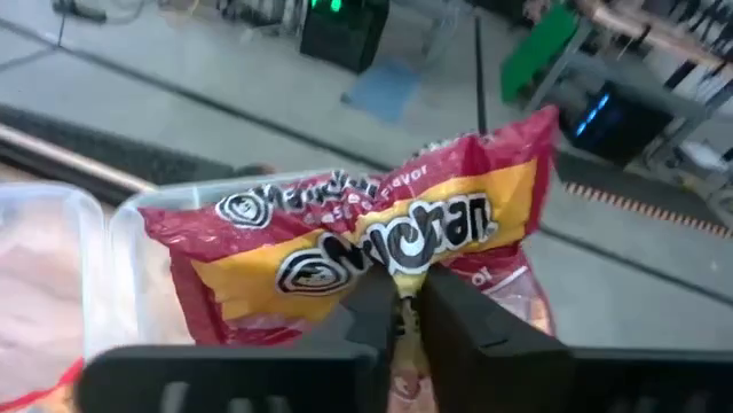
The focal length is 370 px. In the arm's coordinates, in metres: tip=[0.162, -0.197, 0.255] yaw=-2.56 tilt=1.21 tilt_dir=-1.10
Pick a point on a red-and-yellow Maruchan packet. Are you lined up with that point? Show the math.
Red-and-yellow Maruchan packet: pixel (378, 248)
Where the gripper would land if lowered vertically: (407, 271)
Gap right in the picture ≈ -0.012 m
Gap up in the picture ≈ -0.004 m
Picture right, in the arm's axes = (cos(yaw), sin(yaw)) = (cos(-2.56), sin(-2.56)) = (-0.836, -0.549)
Picture up, in the arm's axes = (-sin(yaw), cos(yaw)) = (0.549, -0.836)
Move = gap right × picture right + gap up × picture up = -0.012 × (-0.836, -0.549) + (-0.004) × (0.549, -0.836) = (0.008, 0.010) m
Target = tip + move = (0.162, -0.197) + (0.008, 0.010) = (0.170, -0.187) m
Distance to move = √(0.008² + 0.010²) = 0.013 m
Lined up (within 0.02 m)? 0.013 < 0.02, so yes
